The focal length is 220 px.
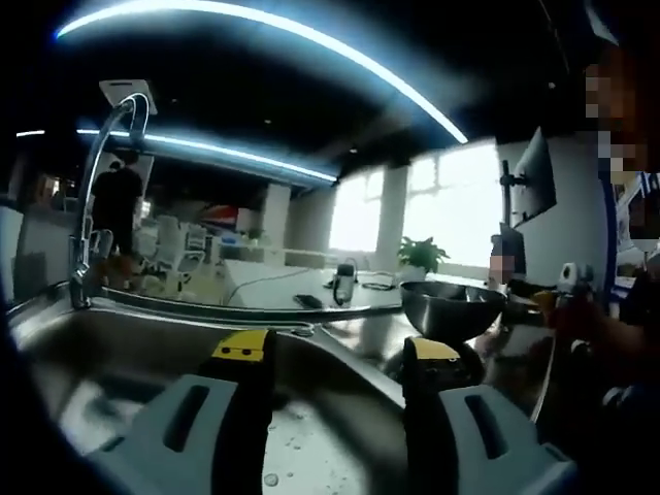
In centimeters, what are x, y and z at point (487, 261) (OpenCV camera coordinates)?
(202.6, 33.0, 244.2)

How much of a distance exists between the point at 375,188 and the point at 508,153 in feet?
9.105

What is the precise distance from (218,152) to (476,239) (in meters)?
4.817

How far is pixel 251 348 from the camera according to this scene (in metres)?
0.082

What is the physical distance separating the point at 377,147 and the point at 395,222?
142.4 centimetres

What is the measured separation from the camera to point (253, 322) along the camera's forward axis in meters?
0.336

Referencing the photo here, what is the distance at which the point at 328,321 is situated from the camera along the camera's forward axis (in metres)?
0.401

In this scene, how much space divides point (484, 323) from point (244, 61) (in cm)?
279.5

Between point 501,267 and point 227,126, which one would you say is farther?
point 227,126

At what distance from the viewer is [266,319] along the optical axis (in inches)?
14.14

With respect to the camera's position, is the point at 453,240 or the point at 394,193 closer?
the point at 453,240

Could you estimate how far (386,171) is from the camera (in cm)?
424.2

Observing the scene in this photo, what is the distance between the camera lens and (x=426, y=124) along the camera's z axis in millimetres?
2864

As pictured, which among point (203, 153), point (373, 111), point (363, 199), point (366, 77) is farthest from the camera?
point (363, 199)

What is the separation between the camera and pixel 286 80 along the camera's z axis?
2099 millimetres

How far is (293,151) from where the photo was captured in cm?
395.3

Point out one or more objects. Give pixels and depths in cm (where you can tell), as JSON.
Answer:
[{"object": "sink", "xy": [124, 351]}, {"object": "curved faucet", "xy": [89, 186]}, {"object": "bowl", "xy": [454, 309], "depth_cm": 25.4}]

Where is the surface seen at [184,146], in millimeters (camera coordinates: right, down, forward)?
(-3014, -1770, 3251)
